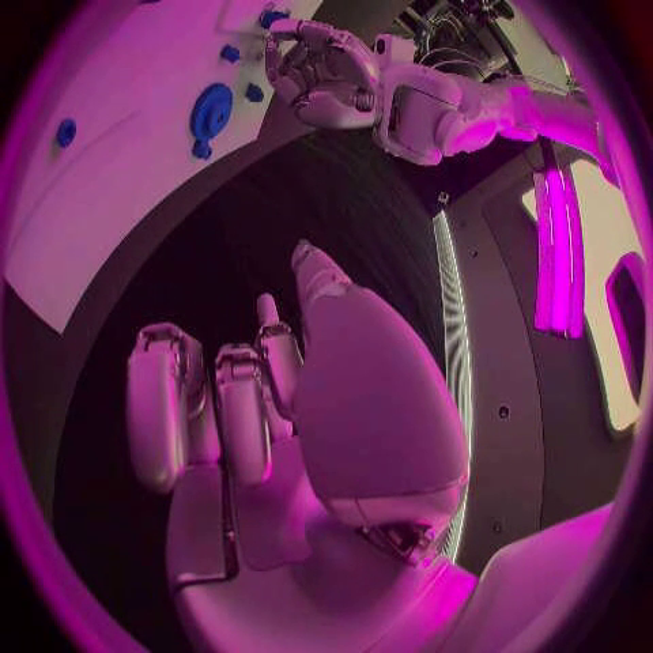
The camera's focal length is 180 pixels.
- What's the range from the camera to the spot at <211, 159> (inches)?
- 7.8 in.
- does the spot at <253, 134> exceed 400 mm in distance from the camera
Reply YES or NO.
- NO.
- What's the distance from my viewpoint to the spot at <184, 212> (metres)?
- 0.225 m.
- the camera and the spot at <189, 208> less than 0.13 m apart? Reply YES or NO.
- NO.
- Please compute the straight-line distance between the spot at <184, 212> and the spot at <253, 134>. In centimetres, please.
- 16.8 cm.
